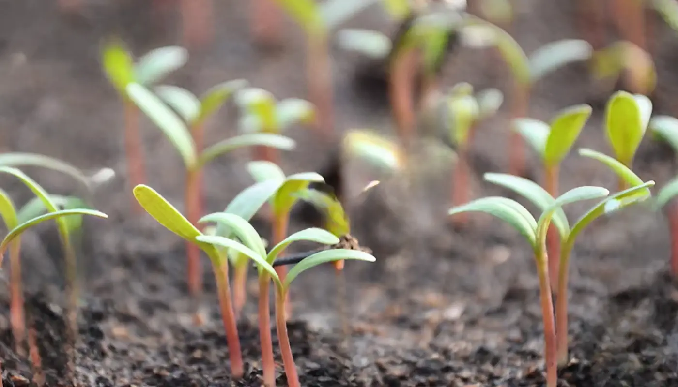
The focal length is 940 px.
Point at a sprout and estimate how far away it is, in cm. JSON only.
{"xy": [190, 145], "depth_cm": 20.0}
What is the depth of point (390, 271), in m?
0.236
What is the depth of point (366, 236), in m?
0.246
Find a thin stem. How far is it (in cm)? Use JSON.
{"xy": [563, 304], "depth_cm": 17.6}
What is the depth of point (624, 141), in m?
0.180
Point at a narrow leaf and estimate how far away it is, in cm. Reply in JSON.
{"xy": [325, 260], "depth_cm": 16.0}
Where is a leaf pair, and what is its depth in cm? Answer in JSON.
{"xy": [554, 133], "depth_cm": 18.1}
